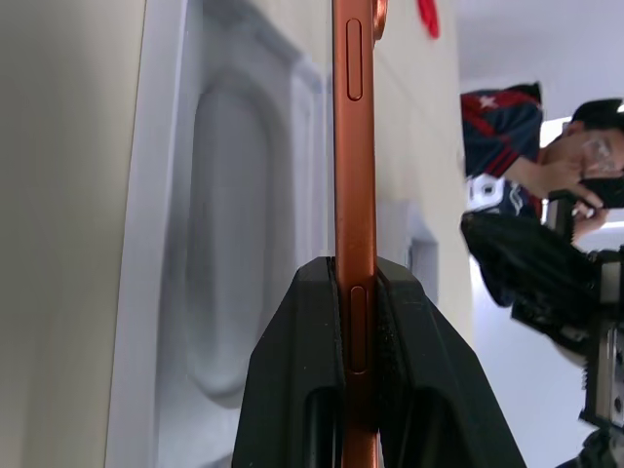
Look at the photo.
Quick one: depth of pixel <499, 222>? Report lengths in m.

0.164 meters or so.

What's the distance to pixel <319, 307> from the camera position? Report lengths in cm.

I'd say 7.1 centimeters.

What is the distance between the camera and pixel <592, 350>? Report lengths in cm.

16.6 centimeters.

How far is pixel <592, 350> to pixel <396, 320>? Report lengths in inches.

I'd say 5.9 inches.

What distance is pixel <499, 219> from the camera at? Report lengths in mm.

It's roughly 166 millimeters from the lens.

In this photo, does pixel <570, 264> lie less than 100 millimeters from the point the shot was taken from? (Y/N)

N.

